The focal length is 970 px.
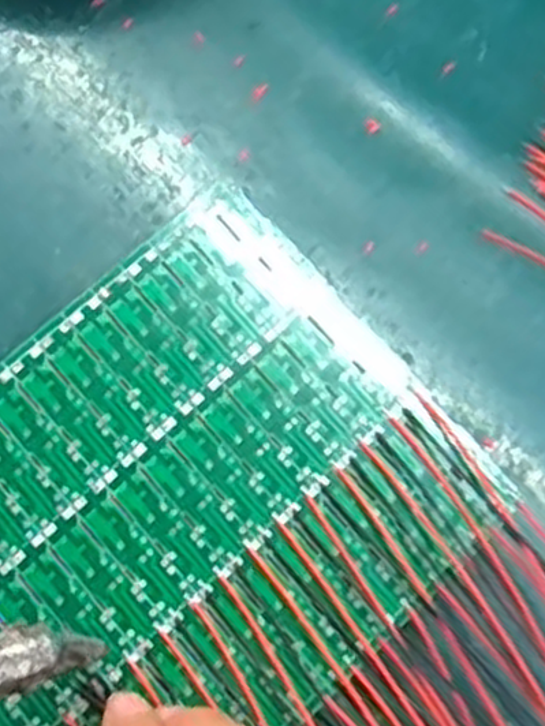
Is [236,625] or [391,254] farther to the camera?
[391,254]

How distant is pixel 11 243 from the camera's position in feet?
0.945

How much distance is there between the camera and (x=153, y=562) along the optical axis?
10.64 inches

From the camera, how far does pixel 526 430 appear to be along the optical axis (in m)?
0.302

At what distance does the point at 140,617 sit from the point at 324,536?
0.179 feet

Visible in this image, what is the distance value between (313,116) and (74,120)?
76 mm

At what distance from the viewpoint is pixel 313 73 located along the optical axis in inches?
12.16

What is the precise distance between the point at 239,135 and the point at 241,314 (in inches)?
2.41

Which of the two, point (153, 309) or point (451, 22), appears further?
point (451, 22)

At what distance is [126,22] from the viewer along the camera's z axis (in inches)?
11.91

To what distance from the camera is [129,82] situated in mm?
300

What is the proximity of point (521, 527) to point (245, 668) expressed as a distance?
8.6 centimetres

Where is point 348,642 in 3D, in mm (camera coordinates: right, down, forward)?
(20, 74, 274)

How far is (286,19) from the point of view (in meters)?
0.310

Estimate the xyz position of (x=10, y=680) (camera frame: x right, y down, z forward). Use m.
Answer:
(-0.059, 0.071, 0.222)

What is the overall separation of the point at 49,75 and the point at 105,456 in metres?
0.122

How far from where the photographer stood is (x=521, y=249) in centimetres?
30.6

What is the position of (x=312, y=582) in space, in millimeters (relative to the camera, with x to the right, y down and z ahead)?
(10, 59, 275)

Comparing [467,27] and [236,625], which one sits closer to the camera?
[236,625]

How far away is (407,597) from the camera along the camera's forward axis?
0.912ft

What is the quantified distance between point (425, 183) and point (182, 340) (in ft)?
0.309
